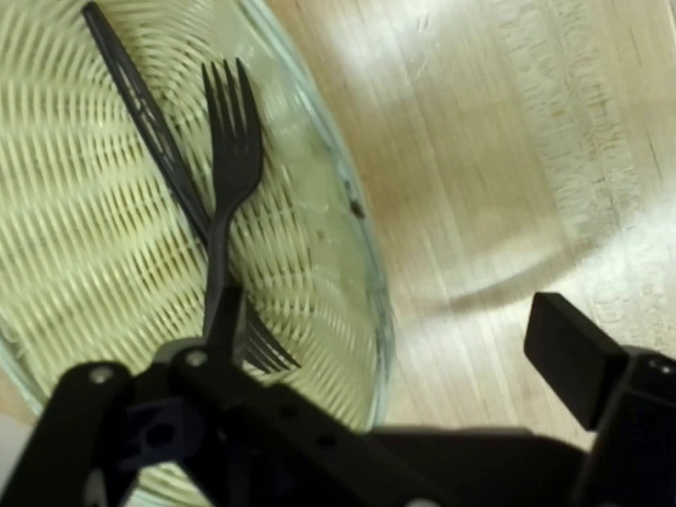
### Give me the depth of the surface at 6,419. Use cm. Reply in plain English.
The distance between the lens and the surface at 6,419 is 28 centimeters.

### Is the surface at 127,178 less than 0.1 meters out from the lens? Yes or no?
No

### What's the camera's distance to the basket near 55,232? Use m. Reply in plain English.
The basket near 55,232 appears at a camera distance of 0.22 meters.

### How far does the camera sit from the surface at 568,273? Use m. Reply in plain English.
The distance from the camera to the surface at 568,273 is 0.21 meters.

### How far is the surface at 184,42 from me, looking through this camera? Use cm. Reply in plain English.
From the viewpoint of this photo, the surface at 184,42 is 21 centimeters away.

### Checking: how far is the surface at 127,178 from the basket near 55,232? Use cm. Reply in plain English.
Going straight from the surface at 127,178 to the basket near 55,232 covers 4 centimeters.

